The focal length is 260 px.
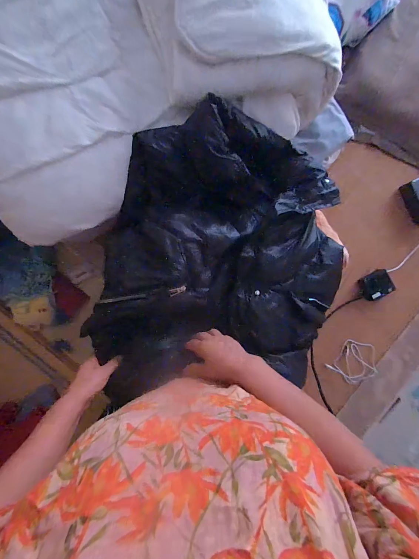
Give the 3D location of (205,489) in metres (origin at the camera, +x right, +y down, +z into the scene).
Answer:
(-0.003, 0.174, 0.213)

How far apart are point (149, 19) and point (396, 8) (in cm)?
73.4

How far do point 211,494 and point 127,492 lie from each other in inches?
2.62

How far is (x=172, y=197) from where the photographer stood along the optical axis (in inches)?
20.42

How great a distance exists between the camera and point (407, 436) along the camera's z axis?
1152 mm

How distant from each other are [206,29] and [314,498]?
0.680m

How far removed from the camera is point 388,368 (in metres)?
0.739

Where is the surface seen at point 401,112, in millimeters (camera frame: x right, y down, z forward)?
(535, -467, 718)

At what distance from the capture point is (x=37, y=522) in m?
0.199

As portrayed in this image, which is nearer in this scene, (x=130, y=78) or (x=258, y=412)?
(x=258, y=412)

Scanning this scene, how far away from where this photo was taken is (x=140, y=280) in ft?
1.804

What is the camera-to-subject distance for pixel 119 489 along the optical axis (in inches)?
7.94

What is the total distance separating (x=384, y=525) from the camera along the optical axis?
0.198m

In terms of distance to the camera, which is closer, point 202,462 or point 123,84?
point 202,462

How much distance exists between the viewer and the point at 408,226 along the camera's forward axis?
0.754 metres

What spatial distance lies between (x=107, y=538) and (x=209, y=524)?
7.2cm

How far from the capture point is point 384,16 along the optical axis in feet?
2.369

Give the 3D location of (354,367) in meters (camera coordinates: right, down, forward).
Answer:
(0.435, 0.264, 0.773)

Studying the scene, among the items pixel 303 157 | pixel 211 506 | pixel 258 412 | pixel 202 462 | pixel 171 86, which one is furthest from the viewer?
pixel 303 157

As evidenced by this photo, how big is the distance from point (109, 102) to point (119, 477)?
0.588 metres

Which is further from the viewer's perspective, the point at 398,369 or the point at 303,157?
the point at 398,369

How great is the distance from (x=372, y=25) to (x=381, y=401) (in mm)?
1081

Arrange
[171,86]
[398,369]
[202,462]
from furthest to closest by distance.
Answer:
[398,369]
[171,86]
[202,462]
